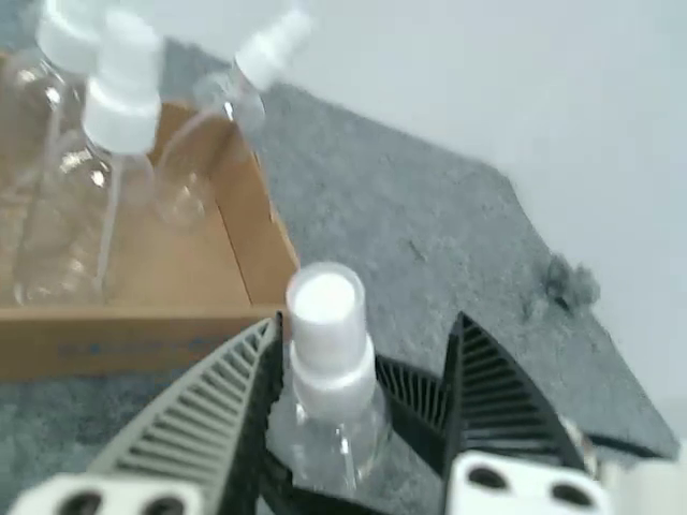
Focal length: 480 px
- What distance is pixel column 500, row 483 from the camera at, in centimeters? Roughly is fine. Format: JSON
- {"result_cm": 7}
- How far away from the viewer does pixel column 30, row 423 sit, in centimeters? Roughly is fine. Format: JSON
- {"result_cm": 20}
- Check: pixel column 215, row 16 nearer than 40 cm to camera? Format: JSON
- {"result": false}
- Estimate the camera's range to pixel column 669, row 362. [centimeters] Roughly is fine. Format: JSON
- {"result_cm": 60}
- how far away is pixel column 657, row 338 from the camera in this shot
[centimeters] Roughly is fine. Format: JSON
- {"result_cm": 62}
